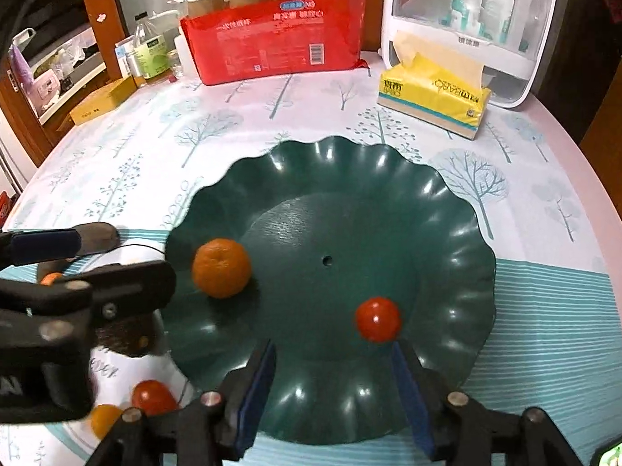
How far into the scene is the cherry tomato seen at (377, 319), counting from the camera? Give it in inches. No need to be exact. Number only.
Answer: 6
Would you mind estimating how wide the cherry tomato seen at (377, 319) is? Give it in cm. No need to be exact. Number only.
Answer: 3
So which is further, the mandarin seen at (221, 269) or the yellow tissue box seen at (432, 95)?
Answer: yellow tissue box
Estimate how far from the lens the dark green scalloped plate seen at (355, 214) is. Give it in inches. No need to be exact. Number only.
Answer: 9
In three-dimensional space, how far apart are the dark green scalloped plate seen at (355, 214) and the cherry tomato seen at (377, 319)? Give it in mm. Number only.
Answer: 97
